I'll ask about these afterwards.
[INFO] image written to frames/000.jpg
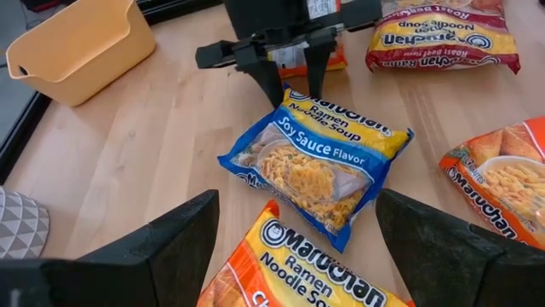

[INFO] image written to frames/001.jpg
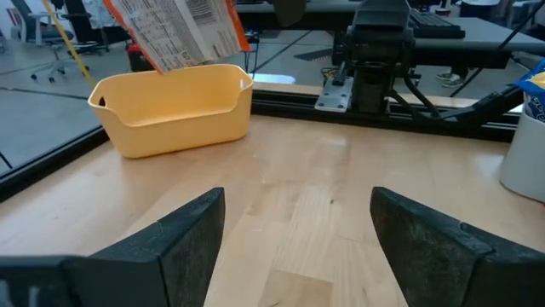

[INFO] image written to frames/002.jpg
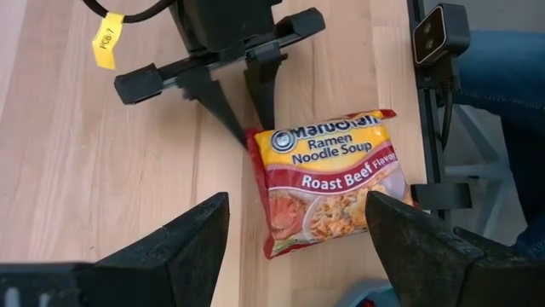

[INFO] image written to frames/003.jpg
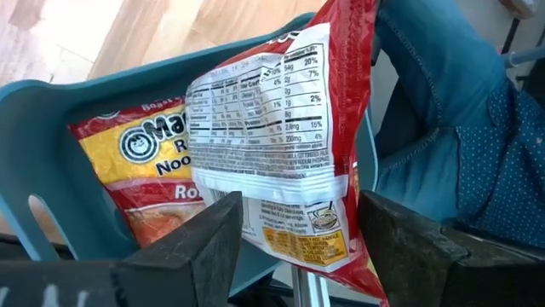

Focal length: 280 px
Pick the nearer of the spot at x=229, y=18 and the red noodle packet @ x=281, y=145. the red noodle packet @ x=281, y=145
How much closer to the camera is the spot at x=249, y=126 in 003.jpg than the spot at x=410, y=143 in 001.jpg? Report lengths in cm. 26.1 cm
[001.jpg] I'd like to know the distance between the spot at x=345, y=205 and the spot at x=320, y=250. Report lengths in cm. 6.3 cm
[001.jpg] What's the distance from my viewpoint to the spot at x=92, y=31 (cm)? 469.8 cm
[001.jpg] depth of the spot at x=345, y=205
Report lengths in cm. 27.4 cm
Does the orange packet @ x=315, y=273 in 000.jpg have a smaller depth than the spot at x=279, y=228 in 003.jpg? no
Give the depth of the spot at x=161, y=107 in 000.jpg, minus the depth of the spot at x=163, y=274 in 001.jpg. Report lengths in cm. 31.6 cm
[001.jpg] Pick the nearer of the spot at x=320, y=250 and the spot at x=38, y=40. the spot at x=320, y=250
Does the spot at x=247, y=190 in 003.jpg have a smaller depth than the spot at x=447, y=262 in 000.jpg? no
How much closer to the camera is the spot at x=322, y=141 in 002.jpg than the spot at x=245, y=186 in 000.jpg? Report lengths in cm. 4.1 cm
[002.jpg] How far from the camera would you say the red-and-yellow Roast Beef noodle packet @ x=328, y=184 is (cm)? 22.8 cm
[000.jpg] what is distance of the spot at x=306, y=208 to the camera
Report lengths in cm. 20.9 cm
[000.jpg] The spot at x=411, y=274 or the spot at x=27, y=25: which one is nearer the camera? the spot at x=411, y=274
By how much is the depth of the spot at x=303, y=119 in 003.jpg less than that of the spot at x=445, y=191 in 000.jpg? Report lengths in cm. 12.8 cm
